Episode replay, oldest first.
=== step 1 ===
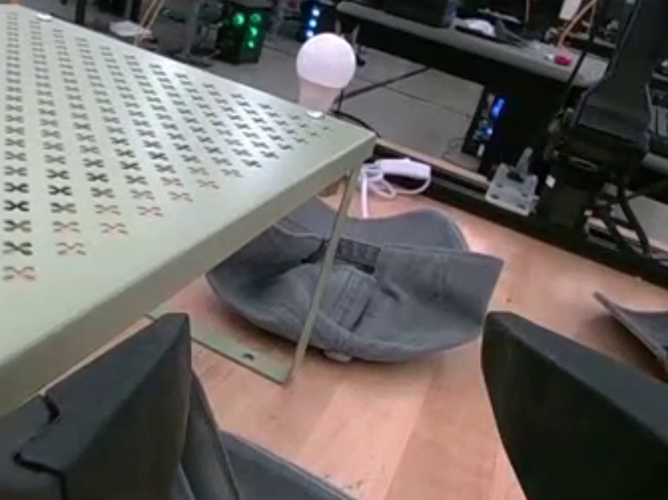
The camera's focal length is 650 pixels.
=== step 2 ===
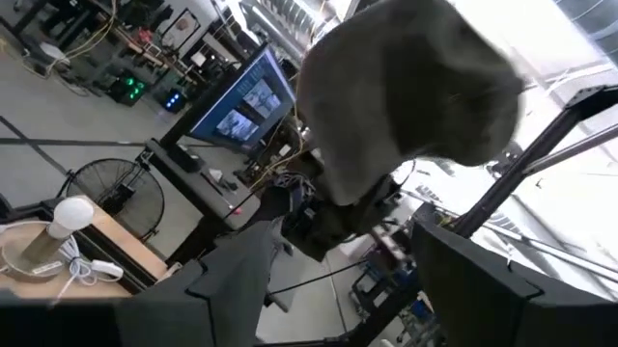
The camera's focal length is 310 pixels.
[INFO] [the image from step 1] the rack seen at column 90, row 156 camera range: 19 cm
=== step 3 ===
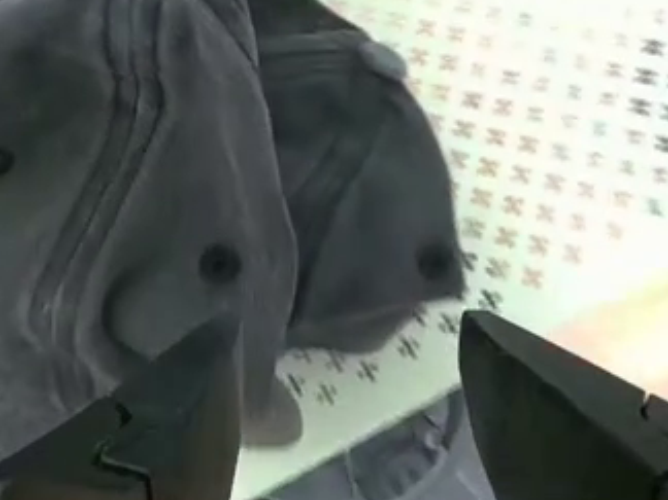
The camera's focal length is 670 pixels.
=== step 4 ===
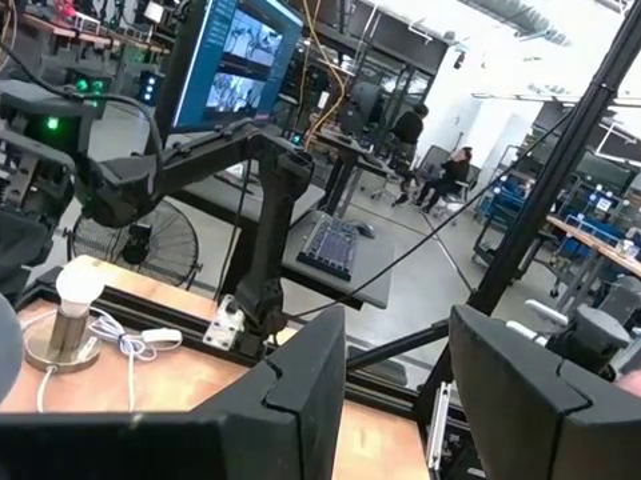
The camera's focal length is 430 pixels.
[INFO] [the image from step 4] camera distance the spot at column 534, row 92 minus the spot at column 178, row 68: 386 cm
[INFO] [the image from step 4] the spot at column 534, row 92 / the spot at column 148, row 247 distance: 473 cm
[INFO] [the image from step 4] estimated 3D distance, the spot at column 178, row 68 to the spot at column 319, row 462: 115 cm
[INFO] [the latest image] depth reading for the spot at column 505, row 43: 509 cm
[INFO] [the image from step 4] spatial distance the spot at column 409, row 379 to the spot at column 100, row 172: 74 cm
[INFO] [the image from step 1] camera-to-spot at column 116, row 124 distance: 22 cm
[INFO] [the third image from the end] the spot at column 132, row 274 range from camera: 72 cm
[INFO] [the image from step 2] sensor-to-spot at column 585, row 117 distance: 73 cm
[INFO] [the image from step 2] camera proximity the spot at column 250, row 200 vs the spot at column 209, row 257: the spot at column 209, row 257
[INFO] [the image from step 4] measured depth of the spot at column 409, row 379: 95 cm
